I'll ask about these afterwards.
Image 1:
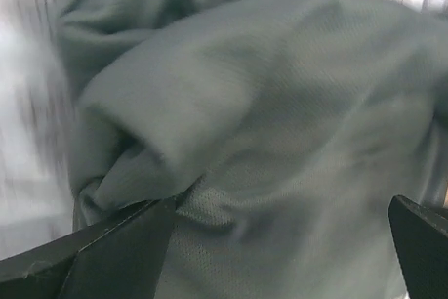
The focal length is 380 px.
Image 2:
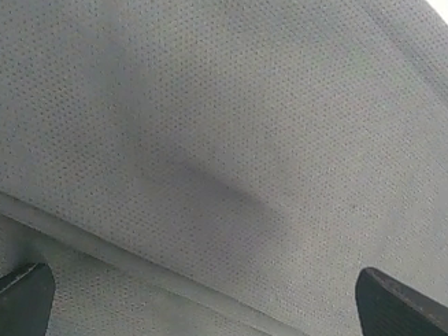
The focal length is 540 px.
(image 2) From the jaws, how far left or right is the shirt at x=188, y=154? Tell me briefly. Taken left-right from the claw, the shirt at x=188, y=154 is located 0.3 cm to the left.
